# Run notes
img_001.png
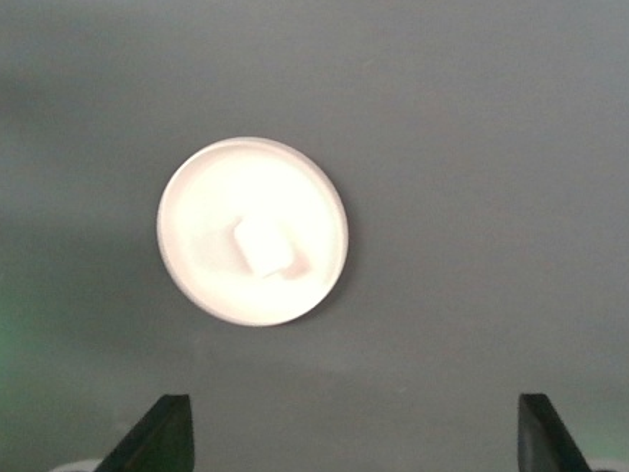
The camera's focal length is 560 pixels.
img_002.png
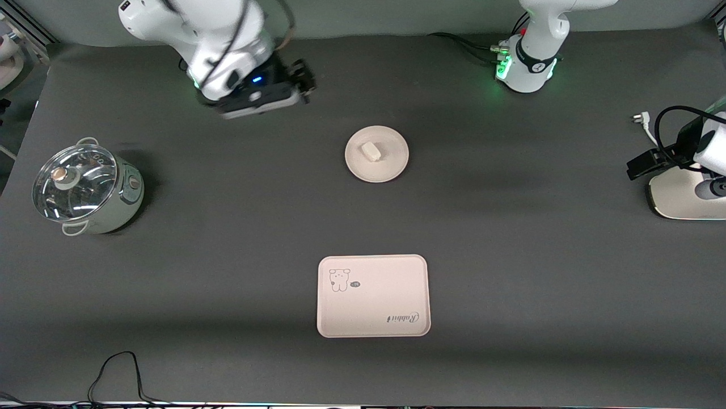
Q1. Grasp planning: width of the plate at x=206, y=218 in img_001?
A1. 202 mm

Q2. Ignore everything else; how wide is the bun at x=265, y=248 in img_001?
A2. 46 mm

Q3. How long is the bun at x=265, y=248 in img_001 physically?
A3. 70 mm

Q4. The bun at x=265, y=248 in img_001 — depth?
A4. 570 mm

